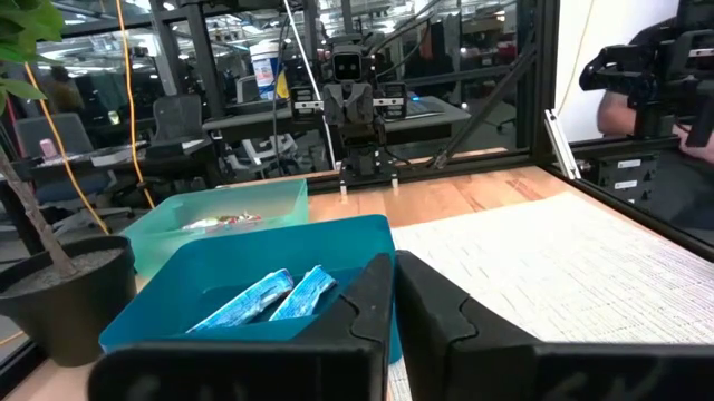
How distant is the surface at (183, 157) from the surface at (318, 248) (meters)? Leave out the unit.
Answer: 1.815
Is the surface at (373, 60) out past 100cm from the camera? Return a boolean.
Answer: false
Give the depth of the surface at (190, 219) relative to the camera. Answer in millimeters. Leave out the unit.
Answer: 685
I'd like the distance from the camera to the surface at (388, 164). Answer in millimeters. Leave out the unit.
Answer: 794
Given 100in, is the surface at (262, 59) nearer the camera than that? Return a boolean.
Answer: true
